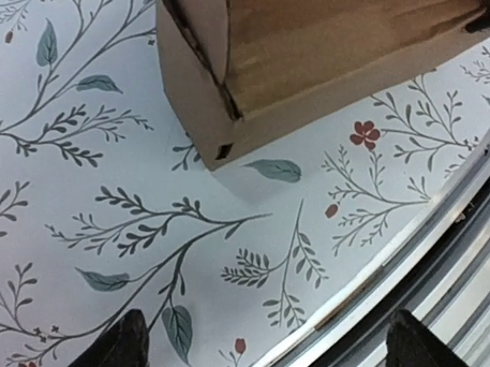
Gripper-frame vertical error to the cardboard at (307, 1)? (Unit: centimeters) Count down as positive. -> -8.2
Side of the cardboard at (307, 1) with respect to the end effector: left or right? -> right
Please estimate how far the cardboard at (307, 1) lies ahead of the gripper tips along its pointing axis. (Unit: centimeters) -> 4.4
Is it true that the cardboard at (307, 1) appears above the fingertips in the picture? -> yes
